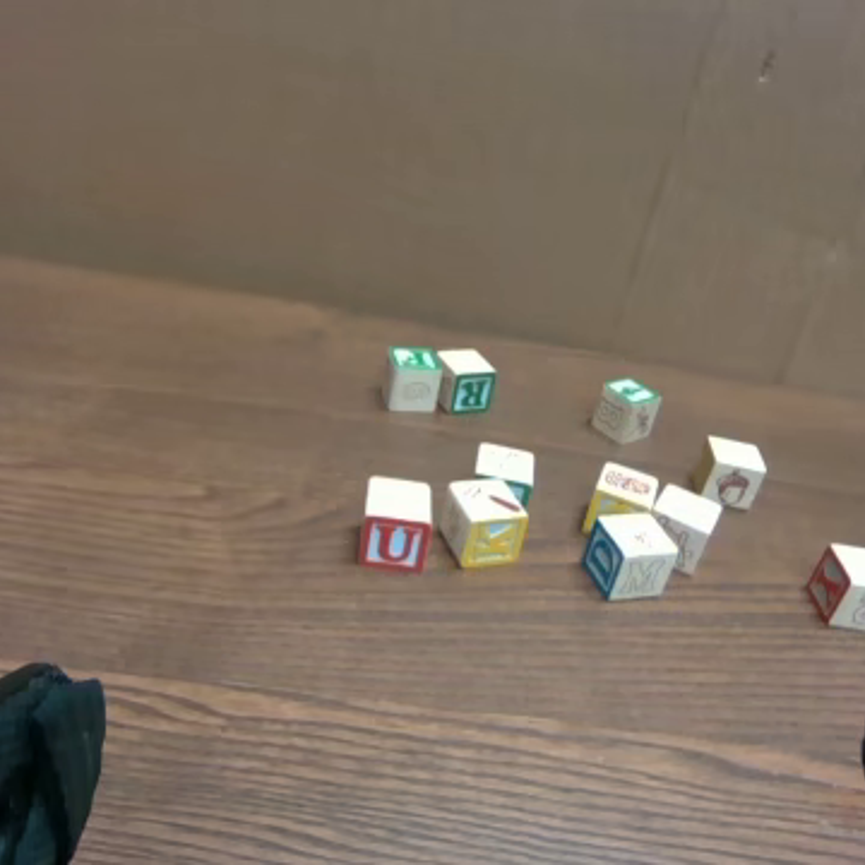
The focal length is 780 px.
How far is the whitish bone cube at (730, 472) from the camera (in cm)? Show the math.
Physical size ~ 3.6 cm
Edges: (700, 461), (761, 484)
Size in the image = sqrt((761 - 700)**2 + (484 - 461)**2) = 65 px
Distance = focal length * physical size / size in the image = 780 * 3.6 / 65 = 43.2 cm
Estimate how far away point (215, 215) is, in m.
0.594
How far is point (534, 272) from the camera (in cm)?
60.6
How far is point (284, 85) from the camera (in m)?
0.544
